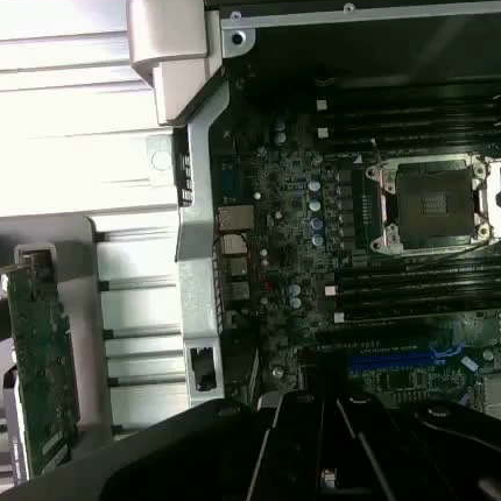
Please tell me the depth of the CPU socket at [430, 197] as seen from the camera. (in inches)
It's about 13.8 inches away.
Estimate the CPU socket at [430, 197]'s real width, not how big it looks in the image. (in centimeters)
Maybe 7.7 centimeters.
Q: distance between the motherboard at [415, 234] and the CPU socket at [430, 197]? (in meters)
About 0.031 meters apart.
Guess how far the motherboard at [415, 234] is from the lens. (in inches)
Maybe 13.8 inches.
